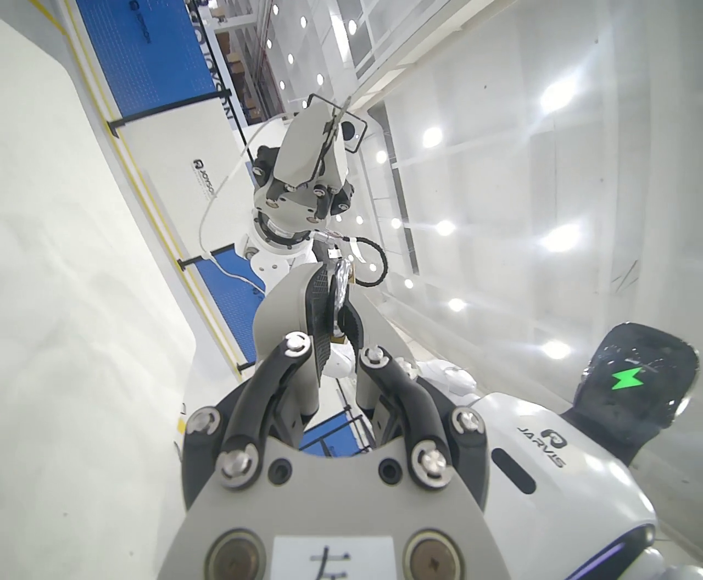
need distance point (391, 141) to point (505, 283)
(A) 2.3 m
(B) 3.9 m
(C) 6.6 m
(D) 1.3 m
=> (B) 3.9 m
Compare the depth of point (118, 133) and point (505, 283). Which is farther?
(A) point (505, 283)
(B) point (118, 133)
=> (A) point (505, 283)
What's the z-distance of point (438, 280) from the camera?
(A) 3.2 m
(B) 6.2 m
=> (B) 6.2 m
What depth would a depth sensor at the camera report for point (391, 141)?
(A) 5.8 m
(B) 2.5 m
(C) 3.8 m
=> (A) 5.8 m
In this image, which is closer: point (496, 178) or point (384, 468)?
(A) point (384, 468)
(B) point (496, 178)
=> (A) point (384, 468)
